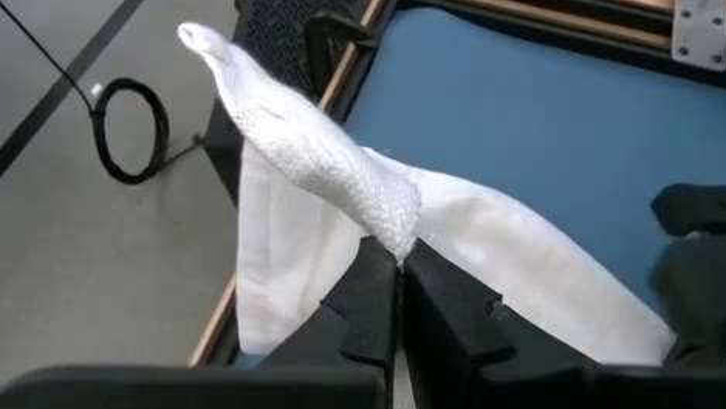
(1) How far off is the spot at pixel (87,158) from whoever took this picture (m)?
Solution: 1.453 metres
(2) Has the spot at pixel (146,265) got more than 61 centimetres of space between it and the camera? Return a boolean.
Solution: true
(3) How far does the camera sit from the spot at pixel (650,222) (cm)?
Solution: 43.4 centimetres
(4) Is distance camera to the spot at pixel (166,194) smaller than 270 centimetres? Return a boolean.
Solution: true
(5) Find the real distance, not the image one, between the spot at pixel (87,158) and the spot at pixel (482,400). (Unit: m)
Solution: 1.629 metres
